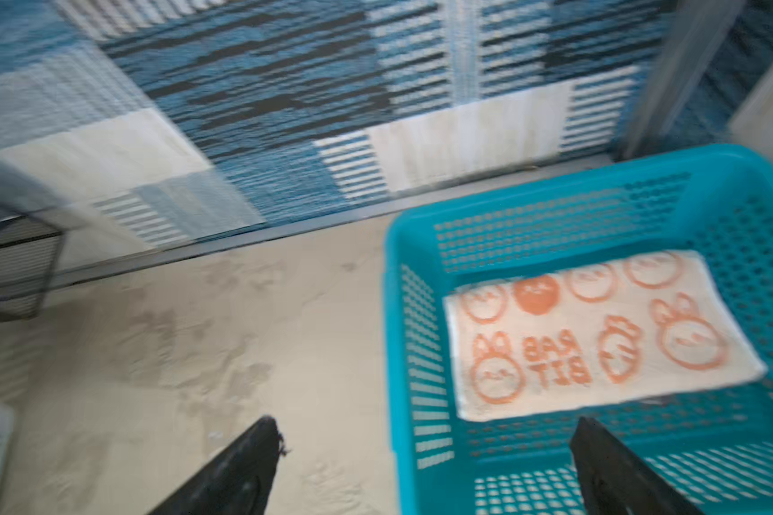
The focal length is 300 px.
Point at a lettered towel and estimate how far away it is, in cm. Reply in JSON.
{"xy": [618, 330], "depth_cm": 29.3}
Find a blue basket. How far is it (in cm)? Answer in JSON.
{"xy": [756, 448], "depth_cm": 25.0}
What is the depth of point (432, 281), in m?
0.36
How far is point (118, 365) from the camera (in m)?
0.42
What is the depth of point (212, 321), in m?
0.42
